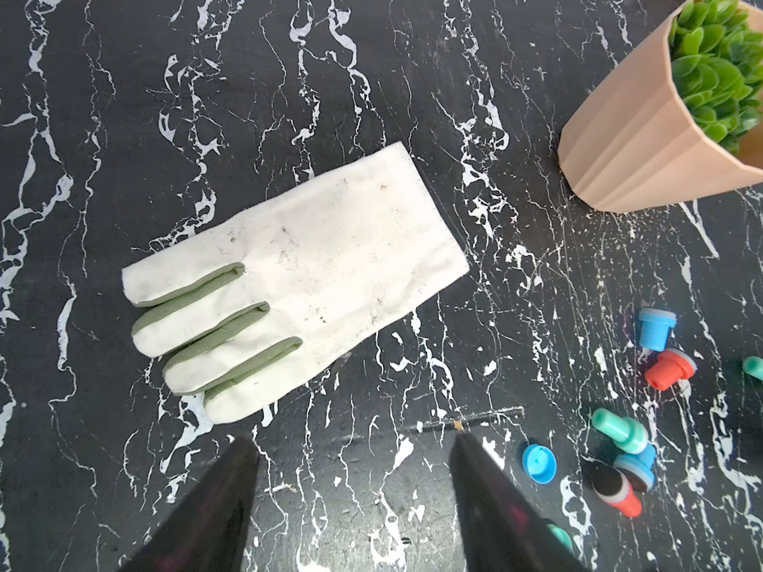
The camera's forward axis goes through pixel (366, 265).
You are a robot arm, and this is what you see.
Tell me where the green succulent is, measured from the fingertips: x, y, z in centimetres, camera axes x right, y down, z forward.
25.0, -17.0, 13.8
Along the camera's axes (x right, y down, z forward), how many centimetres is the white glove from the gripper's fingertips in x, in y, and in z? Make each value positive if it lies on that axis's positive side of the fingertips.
-2.6, -5.1, 18.3
